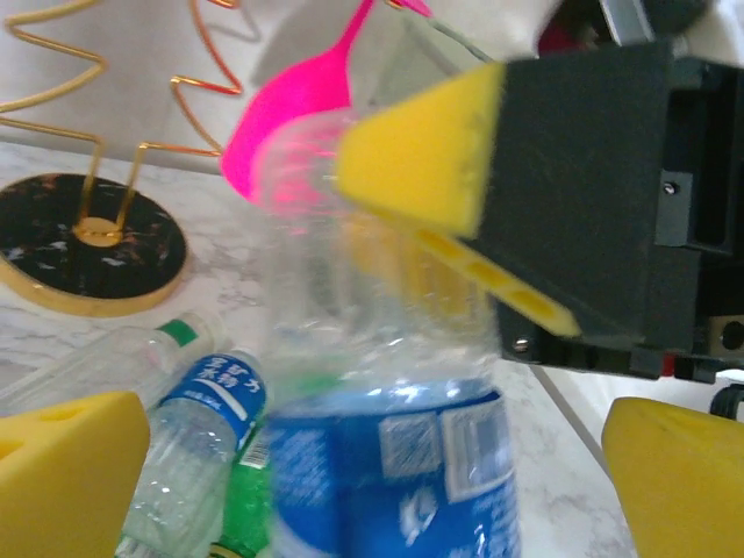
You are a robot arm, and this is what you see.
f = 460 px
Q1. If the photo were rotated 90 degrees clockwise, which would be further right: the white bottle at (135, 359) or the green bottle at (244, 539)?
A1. The white bottle.

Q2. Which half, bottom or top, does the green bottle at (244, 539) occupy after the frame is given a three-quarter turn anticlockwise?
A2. Top.

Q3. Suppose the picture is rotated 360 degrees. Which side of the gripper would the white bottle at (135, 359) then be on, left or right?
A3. Left.

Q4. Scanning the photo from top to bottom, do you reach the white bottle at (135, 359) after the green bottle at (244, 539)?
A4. No.

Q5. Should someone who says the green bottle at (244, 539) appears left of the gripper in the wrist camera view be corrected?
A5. No.

